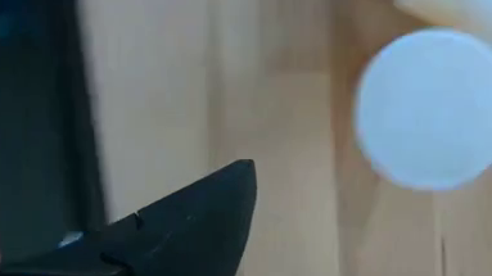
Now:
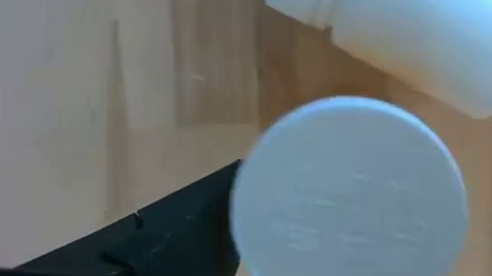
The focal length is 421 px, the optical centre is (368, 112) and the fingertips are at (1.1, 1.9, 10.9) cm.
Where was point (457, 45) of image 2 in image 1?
out of view
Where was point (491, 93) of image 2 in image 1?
out of view
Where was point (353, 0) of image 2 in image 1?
out of view
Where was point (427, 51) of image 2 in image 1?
[473, 9]
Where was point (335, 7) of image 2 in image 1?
out of view
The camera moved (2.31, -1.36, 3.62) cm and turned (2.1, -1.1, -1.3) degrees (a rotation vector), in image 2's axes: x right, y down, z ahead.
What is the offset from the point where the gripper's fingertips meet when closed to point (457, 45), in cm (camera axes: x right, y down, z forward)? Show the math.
Same point in image 1: out of view, so can't triangulate
Depth by eye ≈ 9.8 cm
Right of the camera = (x - centre x) × depth / focal length = (457 - 368) × 9.8 / 421 = 2.1 cm
Down from the camera = (y - centre y) × depth / focal length = (45 - 112) × 9.8 / 421 = -1.6 cm
Offset = (right, down, depth) - fingertips = (2.1, -1.6, 9.8) - (1.1, 1.9, 10.9) = (1.0, -3.5, -1.1) cm
Between the fingers? no
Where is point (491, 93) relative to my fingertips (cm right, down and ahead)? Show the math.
Same point in image 1: out of view, so can't triangulate
Depth by eye ≈ 10.2 cm
Right of the camera = (x - centre x) × depth / focal length = (491 - 368) × 10.2 / 421 = 3.0 cm
Down from the camera = (y - centre y) × depth / focal length = (93 - 112) × 10.2 / 421 = -0.5 cm
Offset = (right, down, depth) - fingertips = (3.0, -0.5, 10.2) - (1.1, 1.9, 10.9) = (1.9, -2.4, -0.7) cm
Between the fingers? no
